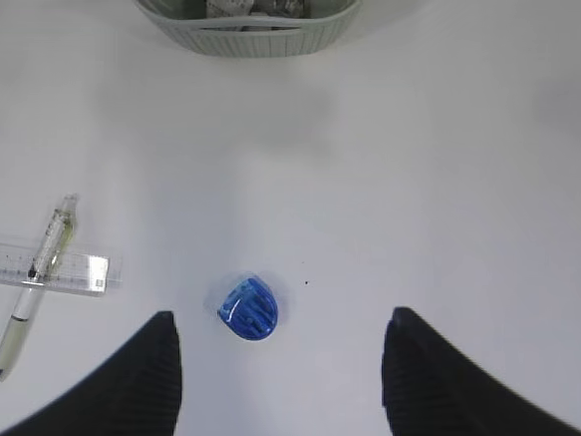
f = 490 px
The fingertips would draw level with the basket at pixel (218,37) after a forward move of 21.9 cm.
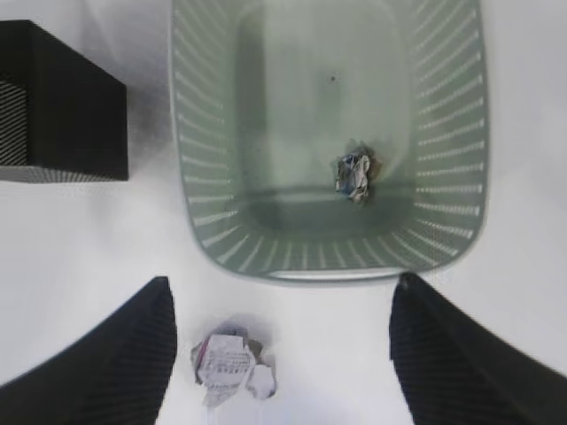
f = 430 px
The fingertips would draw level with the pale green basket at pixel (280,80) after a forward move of 21.4 cm.
